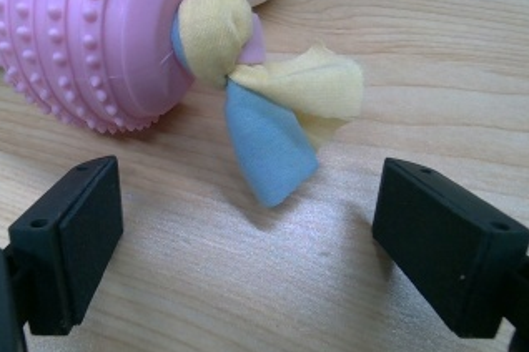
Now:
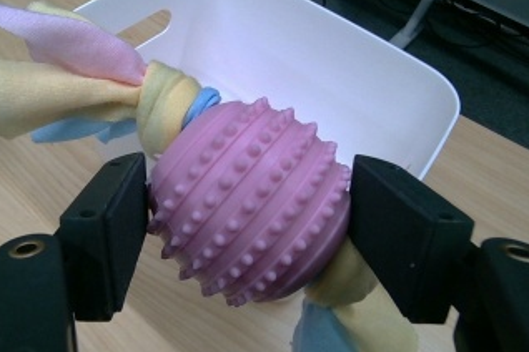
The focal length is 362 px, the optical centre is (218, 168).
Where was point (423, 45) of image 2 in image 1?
out of view
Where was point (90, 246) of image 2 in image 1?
on the gripper
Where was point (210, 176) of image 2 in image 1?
moved
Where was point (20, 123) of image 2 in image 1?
moved
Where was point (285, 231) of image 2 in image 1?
moved
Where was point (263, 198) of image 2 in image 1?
moved
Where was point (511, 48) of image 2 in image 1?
out of view
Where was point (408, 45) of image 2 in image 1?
out of view
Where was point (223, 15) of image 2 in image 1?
out of view
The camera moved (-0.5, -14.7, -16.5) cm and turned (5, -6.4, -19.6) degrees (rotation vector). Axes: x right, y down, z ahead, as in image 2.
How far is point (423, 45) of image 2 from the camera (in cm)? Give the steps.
In image 1: out of view, so can't triangulate
Depth ≈ 150.9 cm
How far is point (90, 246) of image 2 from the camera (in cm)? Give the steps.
In image 1: it moves with the camera, so can't triangulate
Depth ≈ 7.0 cm
